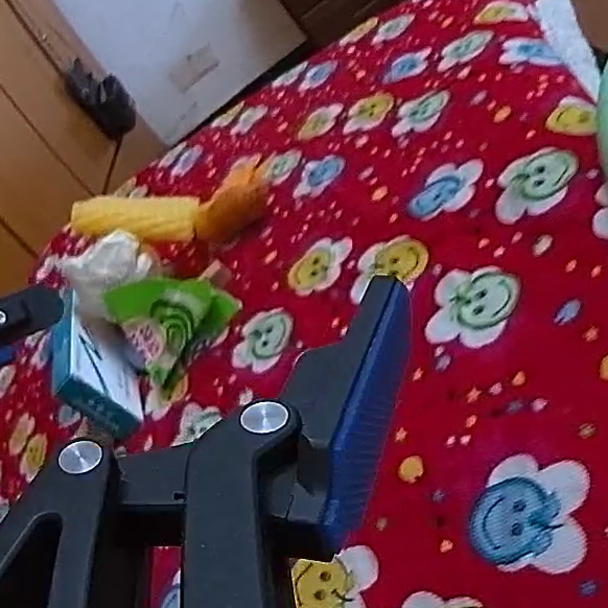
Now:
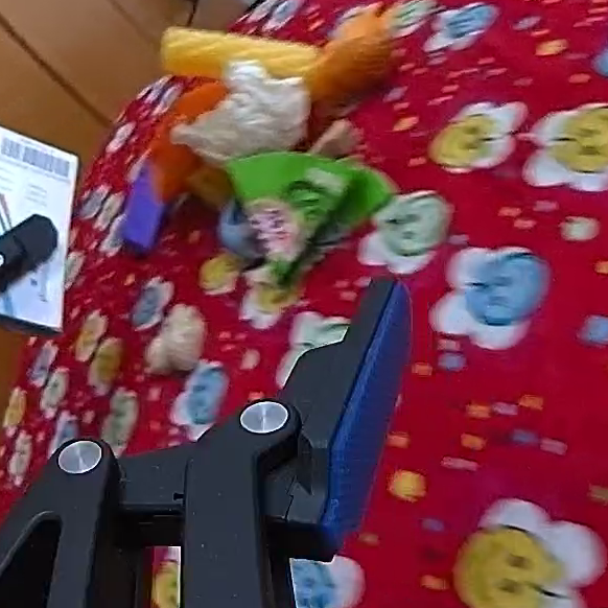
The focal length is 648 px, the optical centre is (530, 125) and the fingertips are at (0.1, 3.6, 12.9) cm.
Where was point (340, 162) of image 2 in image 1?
[211, 287]
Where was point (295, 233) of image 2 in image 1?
[162, 345]
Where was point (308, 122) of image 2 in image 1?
[198, 255]
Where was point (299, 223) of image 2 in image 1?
[163, 336]
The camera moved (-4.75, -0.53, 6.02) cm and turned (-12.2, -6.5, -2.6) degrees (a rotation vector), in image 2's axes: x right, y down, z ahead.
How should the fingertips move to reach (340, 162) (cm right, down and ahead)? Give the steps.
Same point in image 1: (211, 287)
Lens distortion: too large to triangulate
Depth by eye ≈ 26.0 cm
Right of the camera ≈ -7.9 cm
Down from the camera ≈ 1.5 cm
From the fingertips = (right, down, depth) - fingertips = (-7.9, 1.5, 26.0) - (0.1, 3.6, 12.9) = (-8.0, -2.1, 13.1) cm
Would closing now pinch that exact spot? no
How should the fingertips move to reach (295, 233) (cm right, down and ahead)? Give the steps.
Same point in image 1: (162, 345)
Lens distortion: too large to triangulate
Depth by eye ≈ 24.4 cm
Right of the camera ≈ -9.4 cm
Down from the camera ≈ 4.3 cm
From the fingertips = (right, down, depth) - fingertips = (-9.4, 4.3, 24.4) - (0.1, 3.6, 12.9) = (-9.5, 0.7, 11.5) cm
Would closing now pinch that exact spot? no
